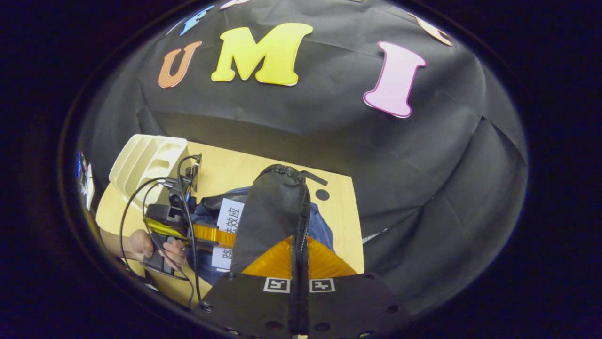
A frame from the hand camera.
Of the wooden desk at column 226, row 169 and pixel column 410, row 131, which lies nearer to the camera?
pixel column 410, row 131
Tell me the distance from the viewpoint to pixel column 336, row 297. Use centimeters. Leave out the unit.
5.3
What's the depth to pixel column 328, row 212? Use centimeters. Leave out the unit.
52.1
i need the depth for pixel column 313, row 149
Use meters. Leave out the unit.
0.587
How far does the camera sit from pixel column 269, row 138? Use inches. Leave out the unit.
22.8
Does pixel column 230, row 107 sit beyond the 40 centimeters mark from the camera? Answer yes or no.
yes
